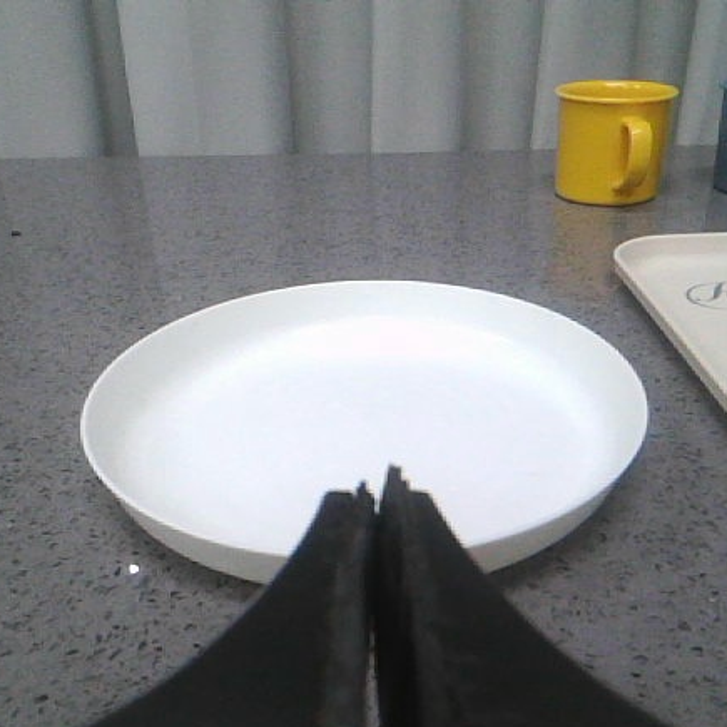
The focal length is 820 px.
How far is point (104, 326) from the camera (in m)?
0.39
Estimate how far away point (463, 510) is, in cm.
24.5
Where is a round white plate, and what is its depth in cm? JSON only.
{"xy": [266, 401], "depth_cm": 31.1}
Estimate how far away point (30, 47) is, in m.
0.66
